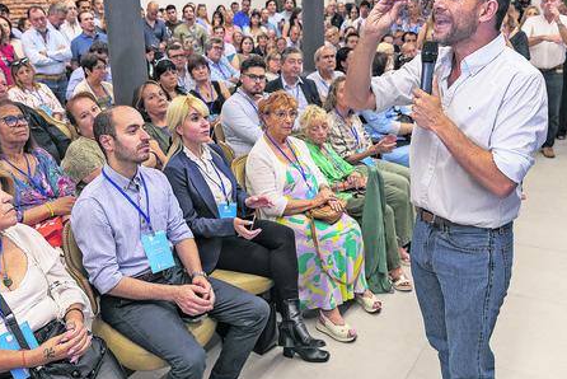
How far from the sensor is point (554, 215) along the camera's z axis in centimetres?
441

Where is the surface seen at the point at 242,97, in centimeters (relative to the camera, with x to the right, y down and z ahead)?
(-29, -65, 383)

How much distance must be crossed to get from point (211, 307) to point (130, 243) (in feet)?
1.34

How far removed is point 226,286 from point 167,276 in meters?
0.26

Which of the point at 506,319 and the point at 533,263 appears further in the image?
the point at 533,263

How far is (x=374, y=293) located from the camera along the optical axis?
3313mm

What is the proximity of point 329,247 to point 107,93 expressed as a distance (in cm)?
253

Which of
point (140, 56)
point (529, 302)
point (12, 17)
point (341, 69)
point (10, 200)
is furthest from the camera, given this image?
point (12, 17)

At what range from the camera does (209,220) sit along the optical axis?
99.3 inches

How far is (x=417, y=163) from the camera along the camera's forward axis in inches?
65.8

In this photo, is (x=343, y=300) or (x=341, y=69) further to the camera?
(x=341, y=69)

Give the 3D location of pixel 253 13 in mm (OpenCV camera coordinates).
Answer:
(-576, -3412, 10436)

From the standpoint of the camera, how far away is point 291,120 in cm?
294

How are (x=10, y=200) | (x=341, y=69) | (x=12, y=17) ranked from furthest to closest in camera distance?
(x=12, y=17) → (x=341, y=69) → (x=10, y=200)

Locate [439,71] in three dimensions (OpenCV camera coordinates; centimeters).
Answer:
(49, -37, 169)

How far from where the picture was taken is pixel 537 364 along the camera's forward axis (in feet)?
8.43

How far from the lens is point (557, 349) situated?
2680 mm

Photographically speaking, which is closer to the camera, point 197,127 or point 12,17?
point 197,127

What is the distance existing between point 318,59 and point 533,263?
2359 mm

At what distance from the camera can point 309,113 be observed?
128 inches

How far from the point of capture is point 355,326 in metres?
2.96

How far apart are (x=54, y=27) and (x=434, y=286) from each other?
21.0ft

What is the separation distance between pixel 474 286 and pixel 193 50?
6.51 m
